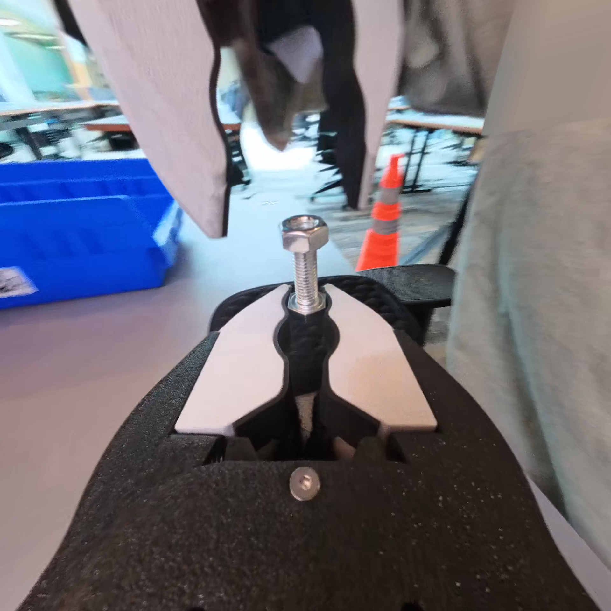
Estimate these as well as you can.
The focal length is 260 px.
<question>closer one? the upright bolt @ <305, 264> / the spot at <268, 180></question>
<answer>upright bolt @ <305, 264></answer>
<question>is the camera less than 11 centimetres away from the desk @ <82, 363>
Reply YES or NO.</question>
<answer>NO</answer>
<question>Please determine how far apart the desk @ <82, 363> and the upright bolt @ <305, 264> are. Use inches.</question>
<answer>8.8</answer>
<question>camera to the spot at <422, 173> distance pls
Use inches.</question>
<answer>143.9</answer>
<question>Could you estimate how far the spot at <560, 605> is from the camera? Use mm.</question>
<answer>38</answer>
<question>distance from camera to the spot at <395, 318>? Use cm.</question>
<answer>22.8</answer>
